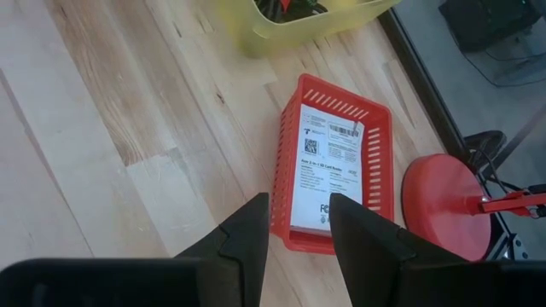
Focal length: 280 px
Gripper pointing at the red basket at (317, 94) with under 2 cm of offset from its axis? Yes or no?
No.
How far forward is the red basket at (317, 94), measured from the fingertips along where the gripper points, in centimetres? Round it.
18 cm.
